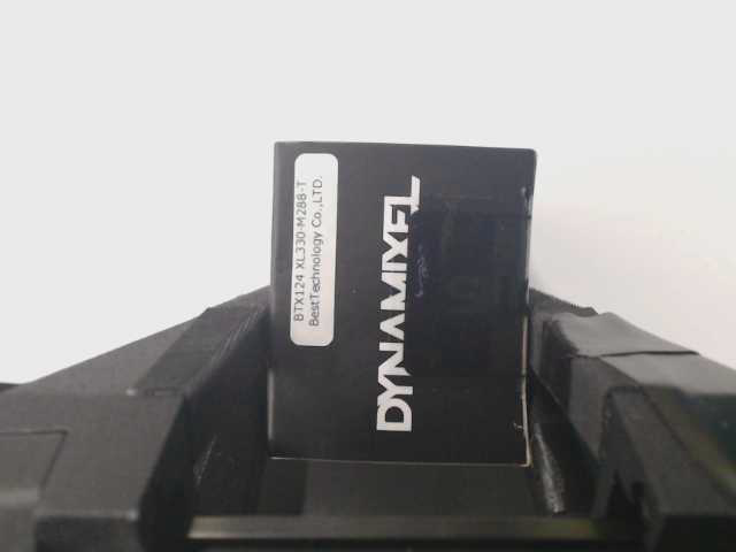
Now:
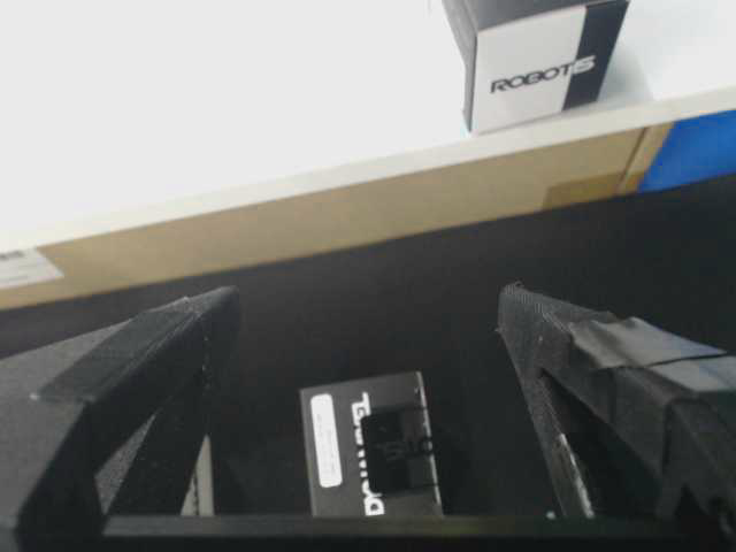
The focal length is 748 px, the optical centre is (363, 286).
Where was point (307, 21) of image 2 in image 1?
[146, 147]
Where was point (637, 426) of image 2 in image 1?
on the gripper
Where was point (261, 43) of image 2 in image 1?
[74, 166]
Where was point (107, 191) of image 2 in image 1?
out of view
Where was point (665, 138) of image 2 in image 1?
hidden
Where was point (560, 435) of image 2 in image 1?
on the gripper
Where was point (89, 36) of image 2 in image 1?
out of view
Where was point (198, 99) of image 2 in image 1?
out of view
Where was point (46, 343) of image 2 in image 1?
out of view
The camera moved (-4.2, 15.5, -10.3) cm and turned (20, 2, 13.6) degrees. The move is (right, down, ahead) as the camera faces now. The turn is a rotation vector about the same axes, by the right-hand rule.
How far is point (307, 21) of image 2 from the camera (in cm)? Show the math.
In image 1: (146, 147)
Lens distortion: small
Without the rotation = (146, 147) rotated by (-20, -2, -13.6) degrees = (120, 468)
Parallax in y = 468 − 21 = 447 px
Pixels from centre = 468 − 286 = 182 px
Depth = (focal length × move down − pixels from centre × move ahead) ÷ parallax = (748 × 15.5 − 182 × (-10.3)) ÷ 447 = (11594 − (-1874.6)) ÷ 447 = 13468.6 ÷ 447 = 30.1 cm
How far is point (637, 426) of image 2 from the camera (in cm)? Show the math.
In image 1: it moves with the camera, so can't triangulate
Estimated depth ≈ 9.5 cm
